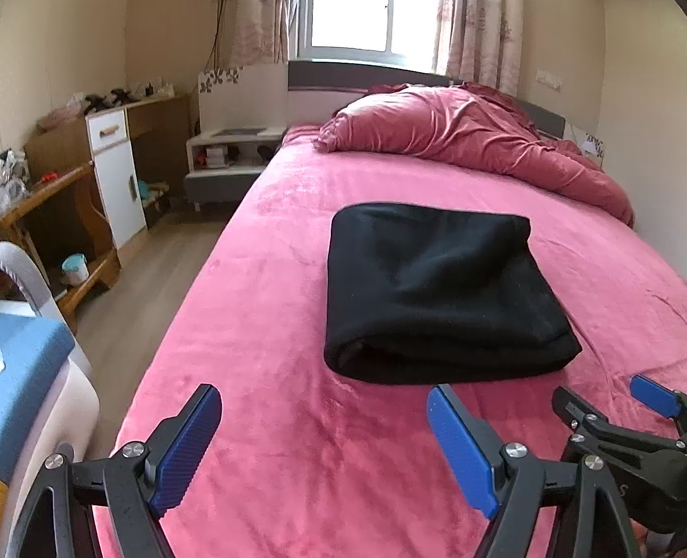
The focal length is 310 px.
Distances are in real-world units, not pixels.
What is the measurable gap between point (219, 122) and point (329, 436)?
1865 millimetres

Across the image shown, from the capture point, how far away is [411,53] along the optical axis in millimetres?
1550

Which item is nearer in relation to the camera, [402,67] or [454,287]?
[454,287]

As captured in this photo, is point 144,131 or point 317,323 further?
point 144,131

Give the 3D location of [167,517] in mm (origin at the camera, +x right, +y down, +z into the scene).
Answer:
(-136, 185, 157)

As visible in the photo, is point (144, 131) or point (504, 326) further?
point (144, 131)

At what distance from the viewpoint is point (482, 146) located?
101.9 centimetres

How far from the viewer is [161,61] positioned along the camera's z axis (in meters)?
1.372

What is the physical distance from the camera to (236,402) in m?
0.258

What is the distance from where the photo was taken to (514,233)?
35.2cm

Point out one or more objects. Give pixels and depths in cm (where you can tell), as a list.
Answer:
- white cabinet (116, 176): 103.8 cm
- blue chair (33, 361)
- black pants (439, 292): 28.2 cm
- pink bed (305, 476): 20.9 cm
- crumpled pink duvet (469, 137): 102.6 cm
- nightstand (224, 152): 150.6 cm

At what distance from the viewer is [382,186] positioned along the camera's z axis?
2.407 ft

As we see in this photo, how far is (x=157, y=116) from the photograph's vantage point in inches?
58.05

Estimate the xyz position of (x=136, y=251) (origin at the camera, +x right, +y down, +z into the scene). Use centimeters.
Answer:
(-99.7, -15.1, 125.4)

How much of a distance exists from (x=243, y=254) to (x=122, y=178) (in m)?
1.134

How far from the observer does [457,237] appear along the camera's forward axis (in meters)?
0.354

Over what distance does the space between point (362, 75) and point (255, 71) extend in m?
0.603

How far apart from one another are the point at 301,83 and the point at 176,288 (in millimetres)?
1278
